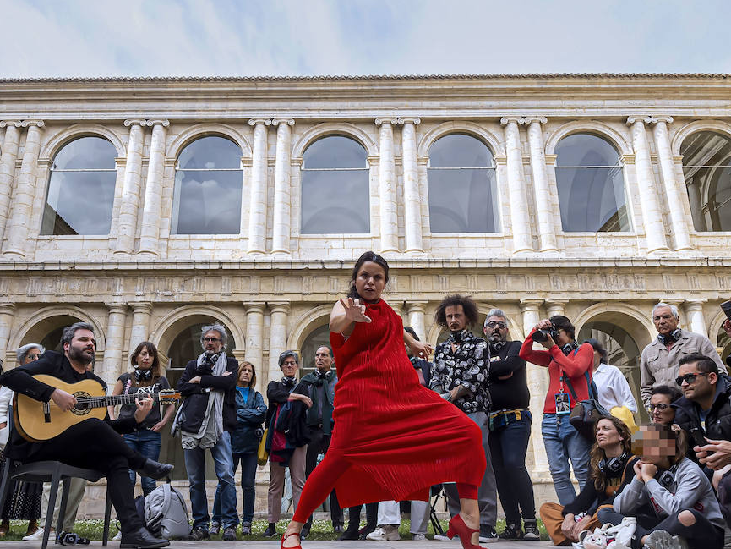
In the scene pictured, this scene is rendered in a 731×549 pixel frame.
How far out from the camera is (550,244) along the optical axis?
58.1ft

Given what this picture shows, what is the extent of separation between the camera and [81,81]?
1824 centimetres

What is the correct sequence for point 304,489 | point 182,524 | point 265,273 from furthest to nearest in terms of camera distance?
point 265,273 > point 182,524 > point 304,489

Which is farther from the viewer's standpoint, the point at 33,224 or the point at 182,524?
the point at 33,224

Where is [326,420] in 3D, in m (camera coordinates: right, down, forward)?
(-0.42, 1.56, 7.33)

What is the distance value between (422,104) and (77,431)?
15810mm

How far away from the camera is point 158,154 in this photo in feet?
59.9

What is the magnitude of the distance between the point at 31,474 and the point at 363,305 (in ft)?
9.34

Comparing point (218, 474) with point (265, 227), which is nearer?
point (218, 474)

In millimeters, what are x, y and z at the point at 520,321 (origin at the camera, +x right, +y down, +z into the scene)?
(3812, 1134, 17060)

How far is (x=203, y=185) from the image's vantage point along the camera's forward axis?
1839 centimetres

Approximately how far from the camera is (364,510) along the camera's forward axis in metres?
8.40

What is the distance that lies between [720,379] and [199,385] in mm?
4656

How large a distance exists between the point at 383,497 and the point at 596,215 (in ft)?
53.0

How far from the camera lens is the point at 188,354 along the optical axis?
19069 mm

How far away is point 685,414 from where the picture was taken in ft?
17.2

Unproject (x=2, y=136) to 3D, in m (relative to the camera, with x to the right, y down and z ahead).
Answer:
(-9.98, -3.79, 18.31)

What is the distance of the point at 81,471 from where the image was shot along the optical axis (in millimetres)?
4857

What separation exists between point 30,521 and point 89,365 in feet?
8.41

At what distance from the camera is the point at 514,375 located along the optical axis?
642 centimetres

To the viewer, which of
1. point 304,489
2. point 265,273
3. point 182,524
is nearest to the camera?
point 304,489

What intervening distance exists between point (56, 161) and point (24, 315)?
4.49 metres
